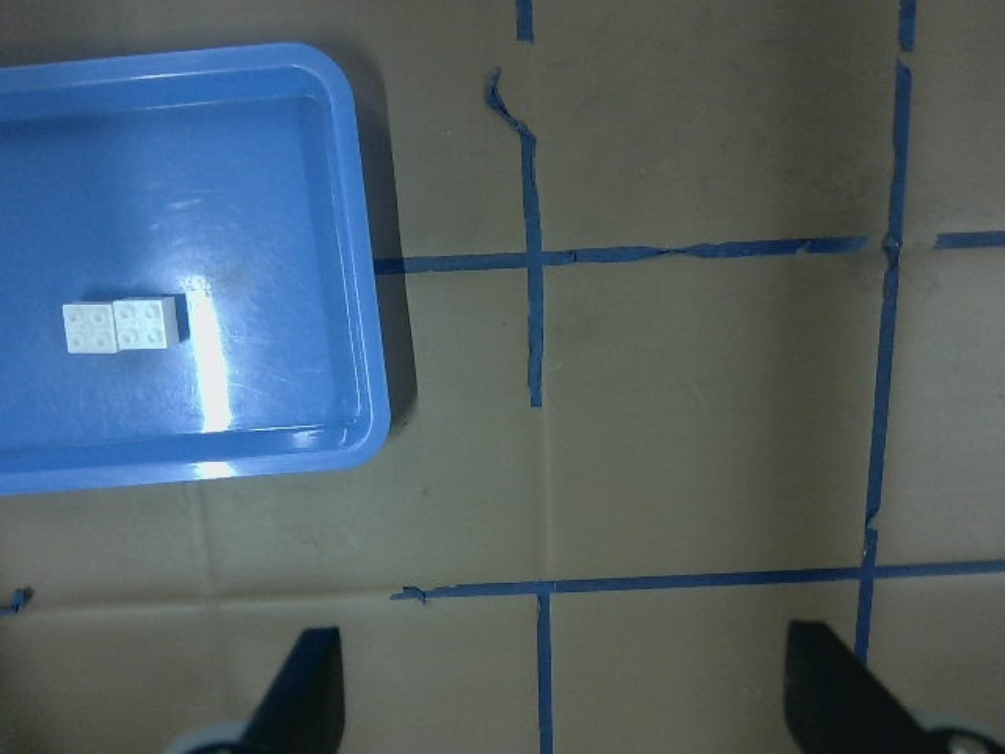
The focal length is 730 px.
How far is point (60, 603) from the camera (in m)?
0.53
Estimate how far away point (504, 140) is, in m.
0.46
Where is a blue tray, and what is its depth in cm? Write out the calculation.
Pixel: (190, 176)
Edges: (163, 53), (196, 477)
Size in the image = sqrt((196 - 163)**2 + (477 - 53)**2) = 425 px
Real size ~ 26.0 cm
Depth = focal length * real size / size in the image = 730 * 26.0 / 425 = 44.7 cm
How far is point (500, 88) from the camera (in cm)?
45.5
